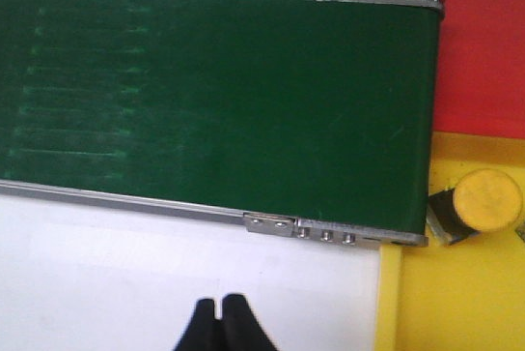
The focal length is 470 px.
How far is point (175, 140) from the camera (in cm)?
31.3
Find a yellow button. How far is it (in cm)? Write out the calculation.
Position in the image: (486, 195)
Edge pixels: (487, 169), (487, 231)
Apparent size = 231 − 169 = 62 px
Actual size ≈ 3.6 cm
Distance from the camera = focal length × actual size / apparent size = 470 × 3.6 / 62 = 27.3 cm
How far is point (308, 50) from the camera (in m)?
0.316
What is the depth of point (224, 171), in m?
0.306
